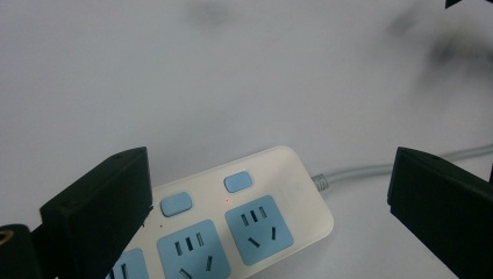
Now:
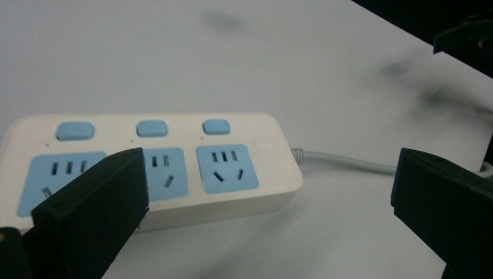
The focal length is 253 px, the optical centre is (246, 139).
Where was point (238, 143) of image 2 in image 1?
[264, 195]
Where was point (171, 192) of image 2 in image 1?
[214, 274]
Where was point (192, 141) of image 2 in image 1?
[218, 207]
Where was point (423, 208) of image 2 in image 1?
on the gripper
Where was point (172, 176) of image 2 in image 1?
[210, 255]
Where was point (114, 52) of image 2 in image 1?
[102, 96]
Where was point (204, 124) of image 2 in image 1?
[225, 183]
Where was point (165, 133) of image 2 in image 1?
[190, 205]
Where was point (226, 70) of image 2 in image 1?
[224, 84]
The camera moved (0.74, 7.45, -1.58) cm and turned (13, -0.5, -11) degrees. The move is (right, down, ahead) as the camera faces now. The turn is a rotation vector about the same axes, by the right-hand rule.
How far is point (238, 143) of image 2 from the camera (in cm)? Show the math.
Same point in image 1: (264, 195)
Lens distortion: small
With the camera's turn undone = (264, 195) rotated by (-13, 0.5, 11) degrees = (250, 262)
Parallax in y = 262 - 143 = 119 px
Pixels from centre = 262 - 139 = 123 px
Depth = (focal length · move down - pixels from centre · move ahead) / parallax = (253 · 7.45 - 123 · (-1.58)) / 119 = (1884.85 - (-194.34)) / 119 = 2079.19 / 119 = 17.5 cm
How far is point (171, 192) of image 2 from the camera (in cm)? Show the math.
Same point in image 1: (214, 274)
Lens distortion: small
With the camera's turn undone = (214, 274) rotated by (-13, 0.5, 11) degrees = (176, 348)
Parallax in y = 348 - 192 = 156 px
Pixels from centre = 348 - 139 = 209 px
Depth = (focal length · move down - pixels from centre · move ahead) / parallax = (253 · 7.45 - 209 · (-1.58)) / 156 = (1884.85 - (-330.22)) / 156 = 2215.07 / 156 = 14.2 cm
